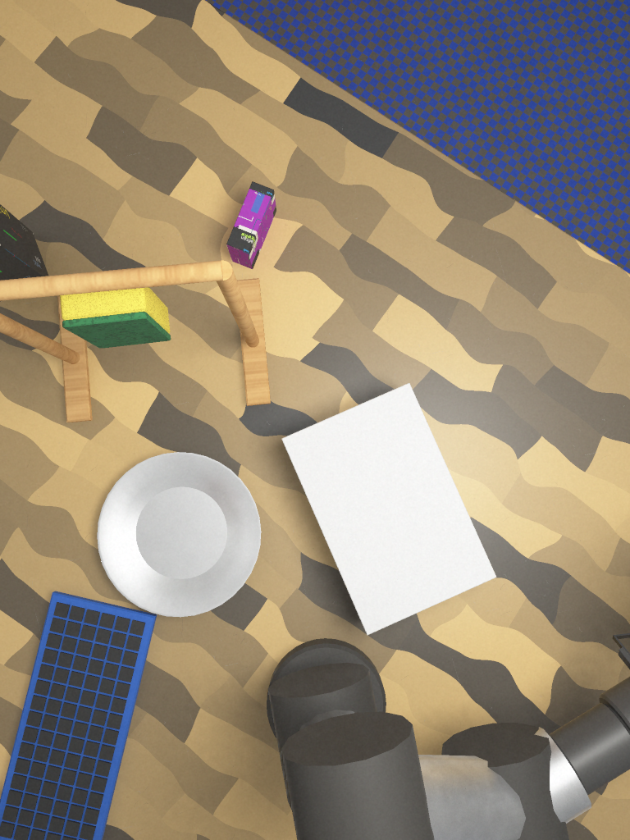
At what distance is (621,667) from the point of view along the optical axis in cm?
91.8

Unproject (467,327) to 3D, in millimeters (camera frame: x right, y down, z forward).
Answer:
(196, -118, 945)

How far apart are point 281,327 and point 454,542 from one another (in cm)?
34.2

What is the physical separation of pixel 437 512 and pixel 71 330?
449 mm

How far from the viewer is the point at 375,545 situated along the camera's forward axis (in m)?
0.839

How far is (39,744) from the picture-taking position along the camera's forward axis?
89.2cm

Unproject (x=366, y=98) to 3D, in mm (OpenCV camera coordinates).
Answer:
(118, -739, 1692)

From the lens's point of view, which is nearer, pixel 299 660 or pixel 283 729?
pixel 283 729

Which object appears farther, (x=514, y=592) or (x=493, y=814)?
(x=514, y=592)

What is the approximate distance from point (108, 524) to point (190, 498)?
104 mm

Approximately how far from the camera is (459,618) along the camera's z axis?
92.0 centimetres

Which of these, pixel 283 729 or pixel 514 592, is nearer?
pixel 283 729

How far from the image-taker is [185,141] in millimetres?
957

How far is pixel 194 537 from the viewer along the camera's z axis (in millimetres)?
920

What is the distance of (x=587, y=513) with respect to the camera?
93.0cm

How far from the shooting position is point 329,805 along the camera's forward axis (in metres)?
0.553

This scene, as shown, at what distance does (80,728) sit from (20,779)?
0.093m

